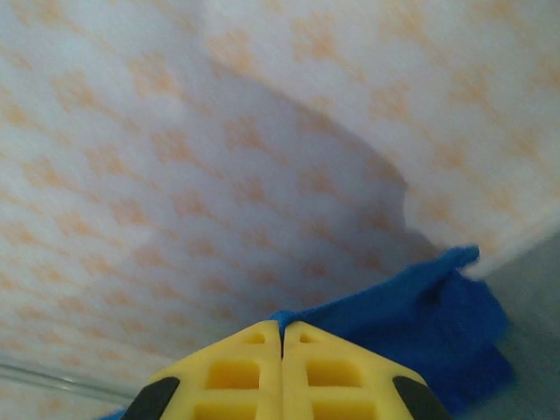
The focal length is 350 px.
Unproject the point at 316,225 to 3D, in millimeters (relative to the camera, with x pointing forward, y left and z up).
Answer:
(547, -57, -24)

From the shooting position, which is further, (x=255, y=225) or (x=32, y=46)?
(x=255, y=225)

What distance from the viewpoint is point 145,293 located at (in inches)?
25.50

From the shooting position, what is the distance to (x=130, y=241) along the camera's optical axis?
1.840ft

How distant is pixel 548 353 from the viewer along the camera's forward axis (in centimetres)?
45.9

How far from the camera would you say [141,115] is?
42.4 centimetres

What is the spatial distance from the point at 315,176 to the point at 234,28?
0.214 m

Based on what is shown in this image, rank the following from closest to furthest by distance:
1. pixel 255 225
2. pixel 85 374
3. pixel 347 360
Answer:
1. pixel 347 360
2. pixel 255 225
3. pixel 85 374

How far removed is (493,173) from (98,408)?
98.8 cm

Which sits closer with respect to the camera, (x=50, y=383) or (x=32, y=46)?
(x=32, y=46)

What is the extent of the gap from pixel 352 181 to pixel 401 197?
8.3 centimetres

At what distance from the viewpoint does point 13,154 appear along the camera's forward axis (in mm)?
453

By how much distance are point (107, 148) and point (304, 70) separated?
27.0cm

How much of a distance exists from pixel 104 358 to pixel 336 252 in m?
0.601

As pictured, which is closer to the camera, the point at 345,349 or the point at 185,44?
the point at 345,349

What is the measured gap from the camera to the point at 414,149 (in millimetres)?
462

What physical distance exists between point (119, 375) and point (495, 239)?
87.9 cm

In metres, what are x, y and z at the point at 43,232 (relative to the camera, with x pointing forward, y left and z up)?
(0.542, 0.369, -0.035)

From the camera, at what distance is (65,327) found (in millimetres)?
712

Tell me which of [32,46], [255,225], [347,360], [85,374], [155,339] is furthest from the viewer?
[85,374]

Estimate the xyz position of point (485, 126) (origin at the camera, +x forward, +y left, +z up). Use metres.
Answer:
(0.442, -0.266, 0.108)

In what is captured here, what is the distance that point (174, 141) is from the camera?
0.447 metres

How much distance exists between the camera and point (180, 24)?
14.14 inches
